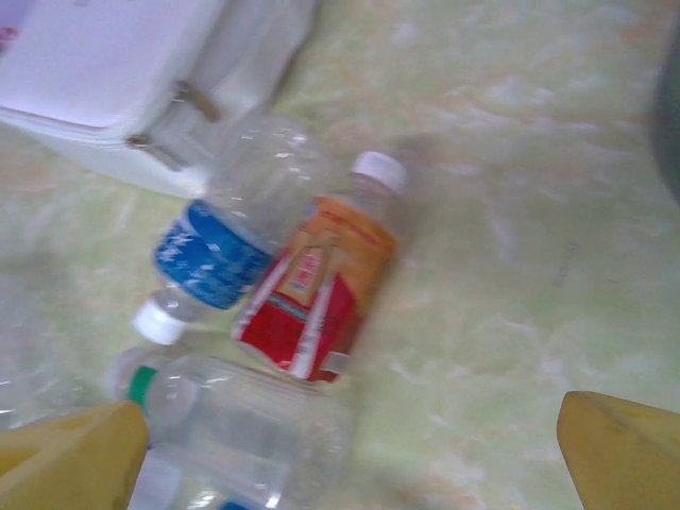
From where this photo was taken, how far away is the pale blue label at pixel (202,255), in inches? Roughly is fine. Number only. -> 10
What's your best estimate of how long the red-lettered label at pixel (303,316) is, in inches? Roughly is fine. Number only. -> 3
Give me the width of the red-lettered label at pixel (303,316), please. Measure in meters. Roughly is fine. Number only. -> 0.06
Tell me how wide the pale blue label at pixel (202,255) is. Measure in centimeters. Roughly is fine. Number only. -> 6
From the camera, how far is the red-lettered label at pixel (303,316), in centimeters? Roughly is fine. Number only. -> 21
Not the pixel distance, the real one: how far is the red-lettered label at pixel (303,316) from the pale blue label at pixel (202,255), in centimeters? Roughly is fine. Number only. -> 8
